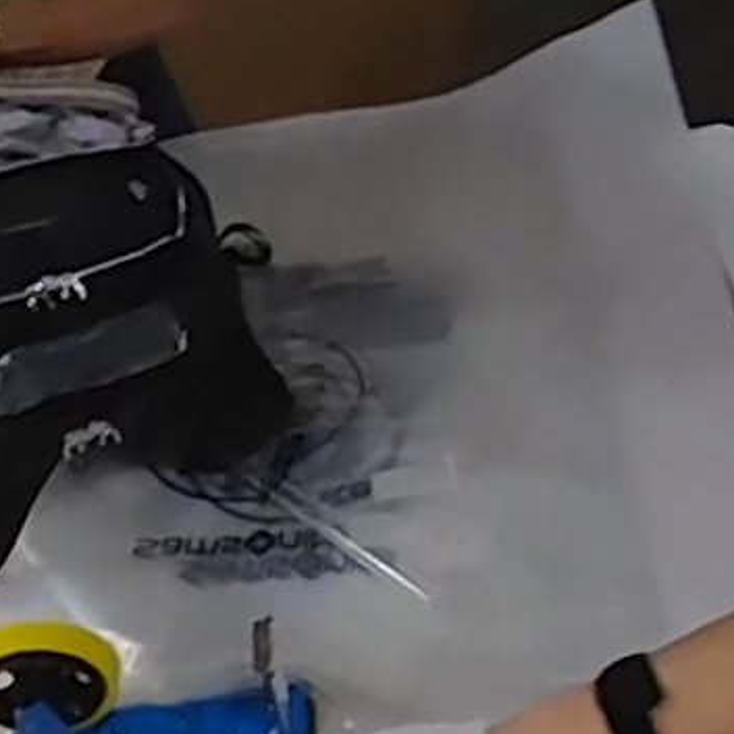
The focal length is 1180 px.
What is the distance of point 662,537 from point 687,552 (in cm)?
2.3

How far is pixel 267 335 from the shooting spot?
115.0cm

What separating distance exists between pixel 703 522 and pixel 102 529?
0.484m

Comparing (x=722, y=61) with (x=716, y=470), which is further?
(x=722, y=61)

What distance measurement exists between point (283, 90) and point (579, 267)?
739mm

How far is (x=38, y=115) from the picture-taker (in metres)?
1.019

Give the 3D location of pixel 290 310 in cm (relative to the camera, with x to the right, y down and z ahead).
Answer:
(-7.7, -5.6, 118.7)

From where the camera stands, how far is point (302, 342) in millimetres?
1150

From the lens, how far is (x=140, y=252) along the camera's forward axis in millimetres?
907

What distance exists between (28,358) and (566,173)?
0.860 meters

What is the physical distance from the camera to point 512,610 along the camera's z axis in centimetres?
90.3

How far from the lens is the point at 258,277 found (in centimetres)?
120.2

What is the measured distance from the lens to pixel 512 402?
102.6 cm

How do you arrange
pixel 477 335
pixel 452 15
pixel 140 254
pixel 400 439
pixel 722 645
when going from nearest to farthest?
1. pixel 722 645
2. pixel 140 254
3. pixel 400 439
4. pixel 477 335
5. pixel 452 15

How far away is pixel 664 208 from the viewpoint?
1.474 metres

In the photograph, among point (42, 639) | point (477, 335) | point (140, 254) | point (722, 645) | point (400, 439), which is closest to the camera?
point (722, 645)

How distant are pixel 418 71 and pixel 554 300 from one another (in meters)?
0.591

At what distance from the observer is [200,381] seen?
1013 millimetres

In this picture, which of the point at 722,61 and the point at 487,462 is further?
the point at 722,61

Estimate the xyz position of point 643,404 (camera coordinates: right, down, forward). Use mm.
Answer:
(242, 33, 1020)

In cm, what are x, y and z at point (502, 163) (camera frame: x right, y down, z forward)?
(17.7, -26.6, 154.3)

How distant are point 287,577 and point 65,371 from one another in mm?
231

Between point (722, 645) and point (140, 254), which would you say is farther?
point (140, 254)
